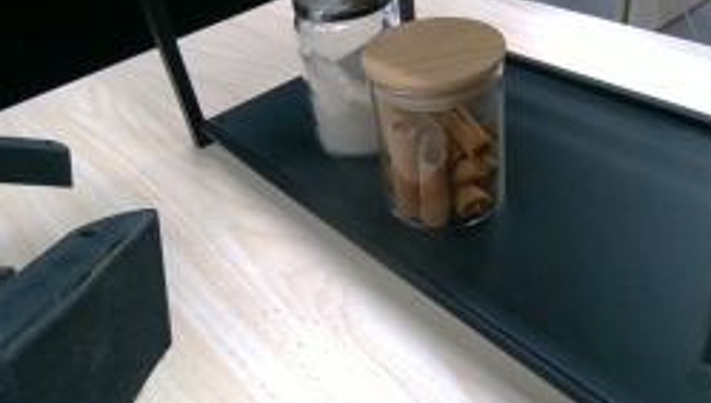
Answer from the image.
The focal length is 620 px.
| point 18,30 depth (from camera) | 789 millimetres. |
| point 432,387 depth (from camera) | 253 millimetres. |
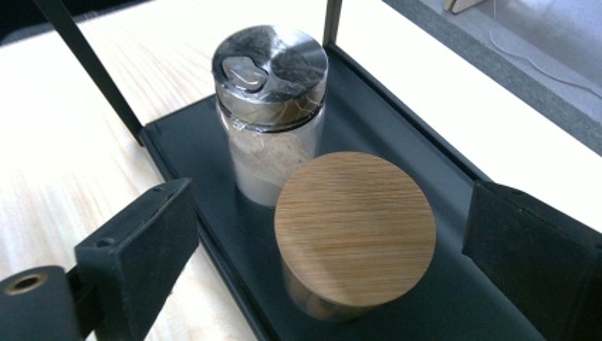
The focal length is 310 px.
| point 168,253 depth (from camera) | 77 millimetres. |
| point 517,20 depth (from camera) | 1557 millimetres. |
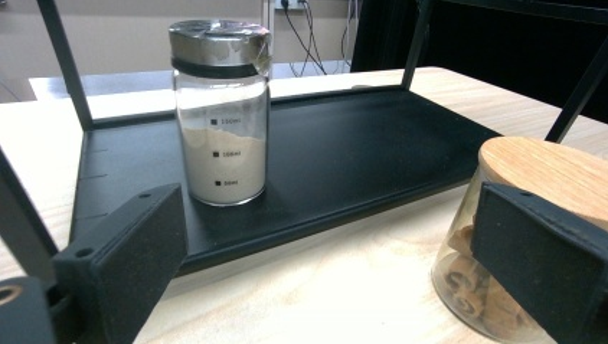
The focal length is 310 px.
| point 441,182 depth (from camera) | 240 millimetres. |
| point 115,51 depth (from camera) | 1242 millimetres. |
